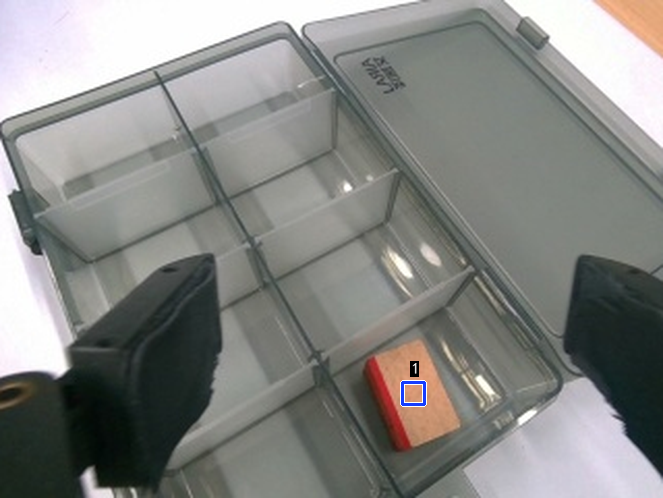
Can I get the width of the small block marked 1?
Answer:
About 0.026 m
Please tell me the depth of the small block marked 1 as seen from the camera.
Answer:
About 0.165 m
